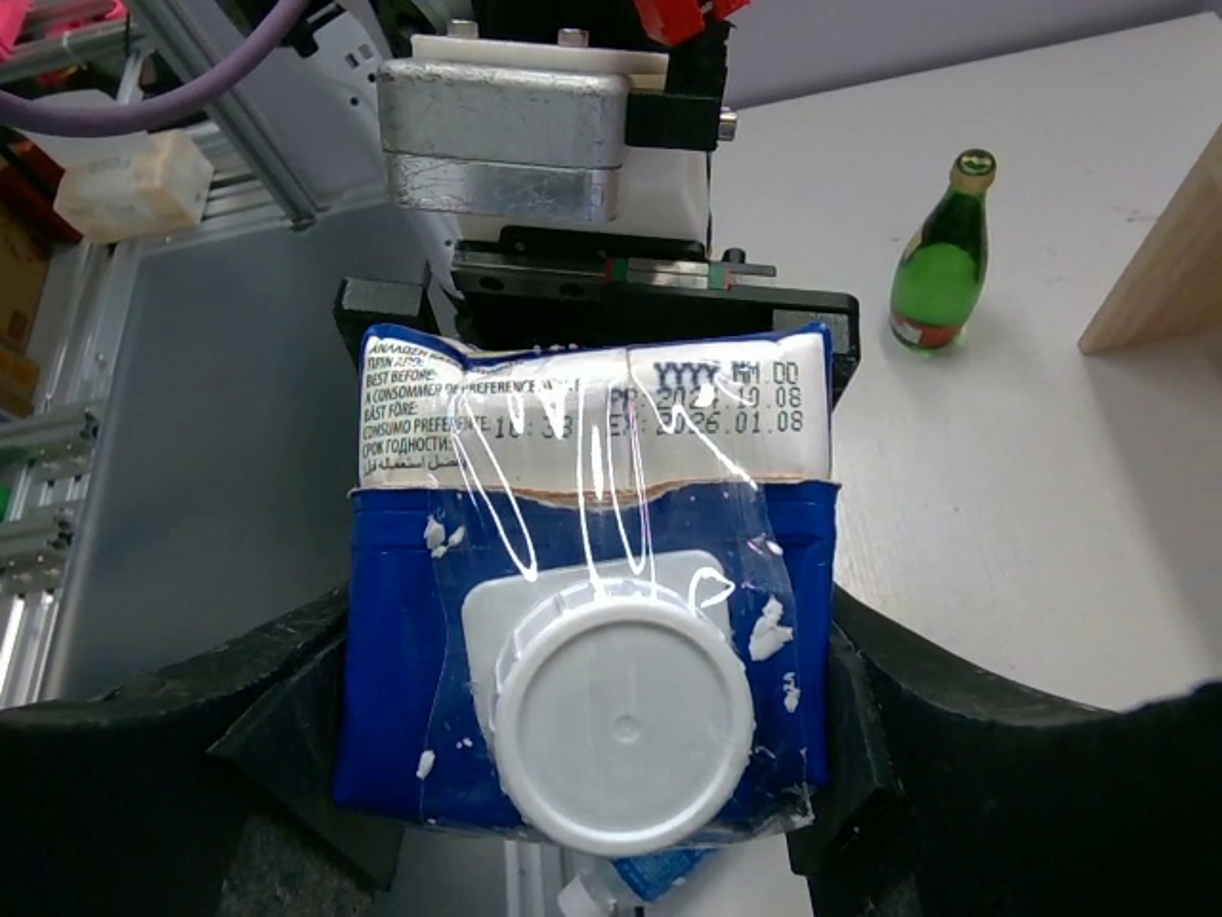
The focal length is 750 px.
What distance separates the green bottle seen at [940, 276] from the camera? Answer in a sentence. The green bottle seen at [940, 276] sits 57.7 centimetres from the camera.
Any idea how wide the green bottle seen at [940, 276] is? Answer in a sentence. The green bottle seen at [940, 276] has a width of 5.7 centimetres.
